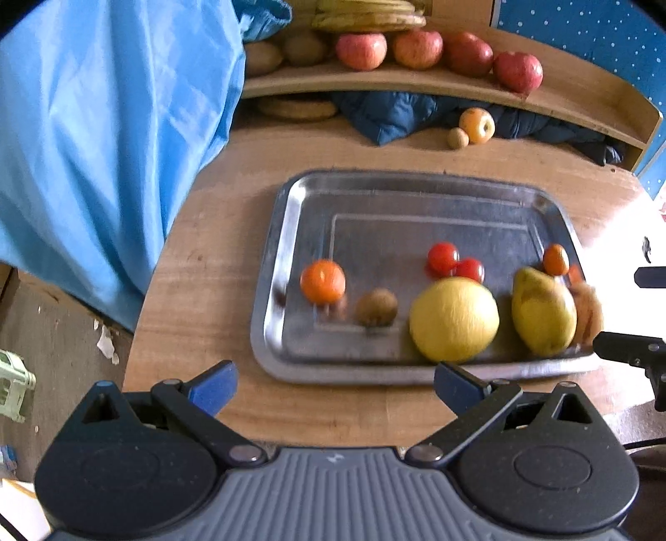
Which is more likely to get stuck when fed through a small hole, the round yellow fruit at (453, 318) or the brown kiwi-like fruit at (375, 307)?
the round yellow fruit
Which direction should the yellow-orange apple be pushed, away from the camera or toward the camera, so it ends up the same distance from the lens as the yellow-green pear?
toward the camera
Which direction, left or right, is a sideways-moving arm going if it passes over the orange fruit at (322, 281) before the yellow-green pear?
right
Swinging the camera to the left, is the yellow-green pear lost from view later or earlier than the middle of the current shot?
earlier
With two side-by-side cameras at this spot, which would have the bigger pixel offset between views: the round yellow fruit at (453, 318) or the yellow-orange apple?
the round yellow fruit
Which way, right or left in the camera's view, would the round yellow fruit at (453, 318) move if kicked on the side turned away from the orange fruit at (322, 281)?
left
